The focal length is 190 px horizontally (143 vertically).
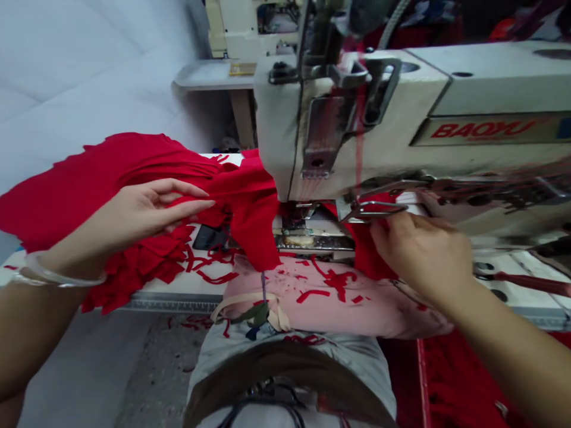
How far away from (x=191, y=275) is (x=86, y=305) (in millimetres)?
179

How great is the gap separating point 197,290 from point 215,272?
0.045 m

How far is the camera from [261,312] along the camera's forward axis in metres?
0.276

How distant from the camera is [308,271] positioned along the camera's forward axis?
31.7cm

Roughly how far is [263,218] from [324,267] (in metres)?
0.160

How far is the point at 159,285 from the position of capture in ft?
0.967

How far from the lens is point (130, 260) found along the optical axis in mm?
273

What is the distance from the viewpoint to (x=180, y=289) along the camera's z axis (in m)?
0.292

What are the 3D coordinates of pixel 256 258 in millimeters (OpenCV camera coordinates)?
(-41, 82, 250)

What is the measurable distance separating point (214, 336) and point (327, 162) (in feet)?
1.662

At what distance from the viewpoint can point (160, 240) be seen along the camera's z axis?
0.946ft

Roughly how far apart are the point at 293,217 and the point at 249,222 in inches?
2.79

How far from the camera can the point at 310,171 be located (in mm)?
135

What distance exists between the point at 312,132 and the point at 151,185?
17.6cm

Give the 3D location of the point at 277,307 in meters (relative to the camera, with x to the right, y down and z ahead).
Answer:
(-0.013, 0.190, 0.282)

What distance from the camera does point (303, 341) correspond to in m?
0.411

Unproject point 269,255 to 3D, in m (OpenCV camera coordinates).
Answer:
(-0.022, 0.077, 0.253)

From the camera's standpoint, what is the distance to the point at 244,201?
270 mm
